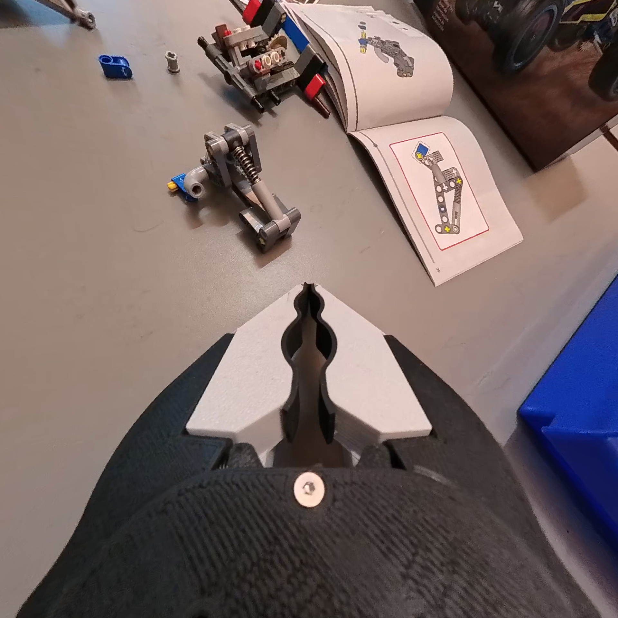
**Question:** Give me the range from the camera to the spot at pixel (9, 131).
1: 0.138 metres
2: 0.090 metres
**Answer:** 1

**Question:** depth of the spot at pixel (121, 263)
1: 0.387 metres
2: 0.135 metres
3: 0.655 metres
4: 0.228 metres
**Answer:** 2

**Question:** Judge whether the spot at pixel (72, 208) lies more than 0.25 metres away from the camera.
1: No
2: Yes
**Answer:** 1

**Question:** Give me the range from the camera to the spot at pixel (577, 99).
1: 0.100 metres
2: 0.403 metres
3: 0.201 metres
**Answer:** 3

